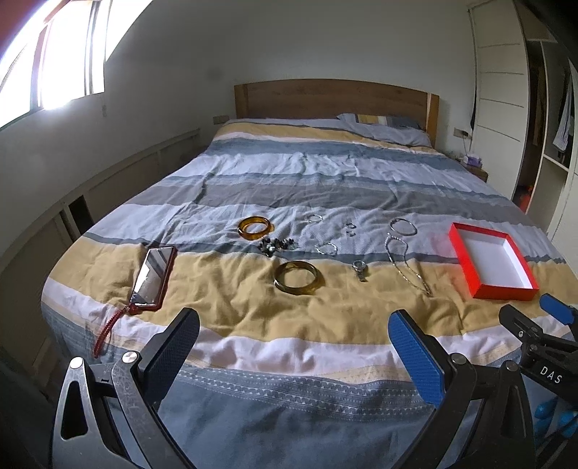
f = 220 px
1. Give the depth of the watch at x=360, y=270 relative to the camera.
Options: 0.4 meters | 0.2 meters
0.4 meters
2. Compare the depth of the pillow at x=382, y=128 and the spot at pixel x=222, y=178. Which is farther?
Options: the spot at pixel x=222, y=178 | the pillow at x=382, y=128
the pillow at x=382, y=128
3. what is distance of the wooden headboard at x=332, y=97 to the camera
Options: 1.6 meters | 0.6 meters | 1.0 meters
1.6 meters
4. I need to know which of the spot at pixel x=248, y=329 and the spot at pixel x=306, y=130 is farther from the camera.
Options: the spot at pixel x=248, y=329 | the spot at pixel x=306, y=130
the spot at pixel x=306, y=130
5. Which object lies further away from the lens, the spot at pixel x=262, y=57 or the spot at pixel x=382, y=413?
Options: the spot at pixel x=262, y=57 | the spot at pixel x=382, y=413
the spot at pixel x=262, y=57
